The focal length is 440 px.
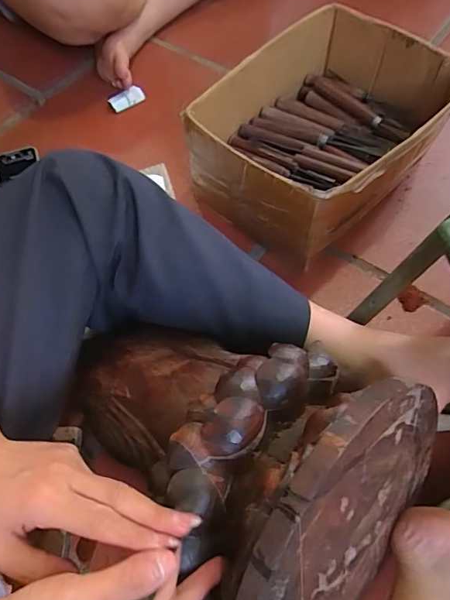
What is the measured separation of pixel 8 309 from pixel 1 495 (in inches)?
6.49

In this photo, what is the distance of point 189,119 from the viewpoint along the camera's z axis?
0.554 meters

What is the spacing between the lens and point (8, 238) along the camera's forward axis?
38.6cm

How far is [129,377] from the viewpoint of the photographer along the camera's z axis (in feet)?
1.374

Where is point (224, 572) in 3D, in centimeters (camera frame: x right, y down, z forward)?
(-0.1, 18.9, 29.5)

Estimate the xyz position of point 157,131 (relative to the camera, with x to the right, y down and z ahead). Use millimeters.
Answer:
(-118, -294, 786)

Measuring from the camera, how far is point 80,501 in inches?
10.23

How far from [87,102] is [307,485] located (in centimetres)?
78.7

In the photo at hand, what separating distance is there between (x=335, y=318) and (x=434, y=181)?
37.5 centimetres

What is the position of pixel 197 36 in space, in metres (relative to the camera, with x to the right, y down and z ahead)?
(-0.055, -0.536, 0.929)

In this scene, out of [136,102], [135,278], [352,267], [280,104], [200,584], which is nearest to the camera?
[200,584]

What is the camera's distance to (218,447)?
0.295 metres

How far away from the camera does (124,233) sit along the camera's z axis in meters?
0.408

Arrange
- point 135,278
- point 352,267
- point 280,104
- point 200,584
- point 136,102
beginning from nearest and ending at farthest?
point 200,584 < point 135,278 < point 352,267 < point 280,104 < point 136,102

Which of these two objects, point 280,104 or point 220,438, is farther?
point 280,104

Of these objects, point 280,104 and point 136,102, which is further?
point 136,102

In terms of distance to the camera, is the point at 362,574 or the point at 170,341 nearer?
the point at 362,574

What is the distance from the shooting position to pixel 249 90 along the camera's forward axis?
2.099 ft

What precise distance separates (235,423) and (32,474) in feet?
0.432

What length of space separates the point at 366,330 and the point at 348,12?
48.5 cm

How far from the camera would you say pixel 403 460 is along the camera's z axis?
34.3cm

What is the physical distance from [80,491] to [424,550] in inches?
11.21

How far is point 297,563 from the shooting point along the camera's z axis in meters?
0.247
